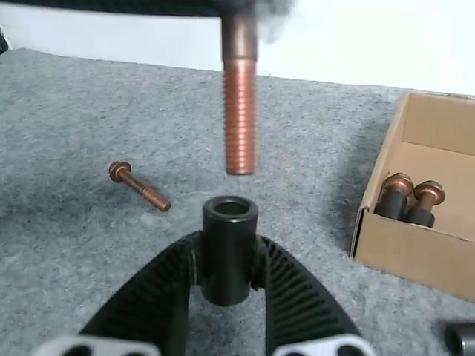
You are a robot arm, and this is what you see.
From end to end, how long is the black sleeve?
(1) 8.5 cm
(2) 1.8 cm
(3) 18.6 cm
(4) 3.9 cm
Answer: 4
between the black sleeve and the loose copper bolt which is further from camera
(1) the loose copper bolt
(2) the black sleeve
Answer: 1
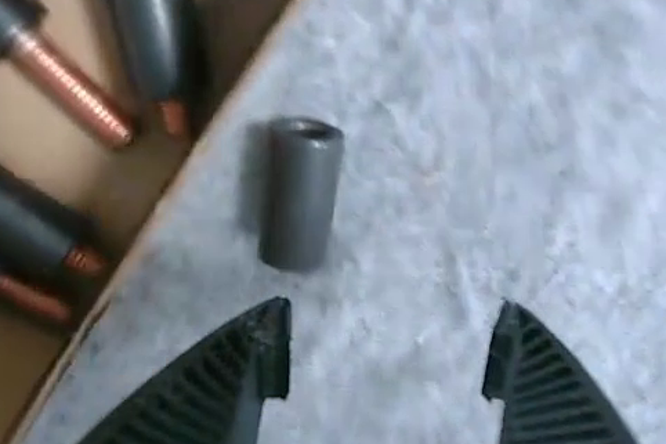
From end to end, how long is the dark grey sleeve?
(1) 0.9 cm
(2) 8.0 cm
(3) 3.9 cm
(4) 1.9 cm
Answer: 3
